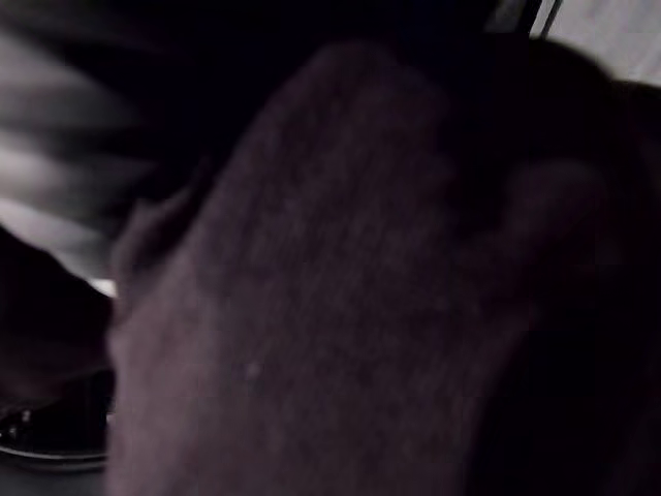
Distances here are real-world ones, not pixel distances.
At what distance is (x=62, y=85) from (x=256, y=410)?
7.3 cm

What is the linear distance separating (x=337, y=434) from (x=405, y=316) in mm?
24

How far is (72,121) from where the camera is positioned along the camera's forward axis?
65 mm

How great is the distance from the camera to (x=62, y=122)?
65 millimetres

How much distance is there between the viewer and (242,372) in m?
0.062

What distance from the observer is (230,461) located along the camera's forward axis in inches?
2.31

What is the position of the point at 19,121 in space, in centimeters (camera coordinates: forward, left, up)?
(6.3, 6.0, 2.9)

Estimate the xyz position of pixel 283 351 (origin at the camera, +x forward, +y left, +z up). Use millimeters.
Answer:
(61, 8, -16)

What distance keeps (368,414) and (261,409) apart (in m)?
0.020

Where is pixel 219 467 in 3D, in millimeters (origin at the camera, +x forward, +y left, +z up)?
(59, 19, -37)

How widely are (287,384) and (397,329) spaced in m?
0.023

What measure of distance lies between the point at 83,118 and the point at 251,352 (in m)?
0.058

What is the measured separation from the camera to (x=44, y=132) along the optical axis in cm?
6.5

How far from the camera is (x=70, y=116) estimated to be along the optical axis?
0.213ft

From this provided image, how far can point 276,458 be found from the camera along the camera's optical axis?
56 millimetres

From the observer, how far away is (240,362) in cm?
6.3

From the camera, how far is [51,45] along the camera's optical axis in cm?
5.9
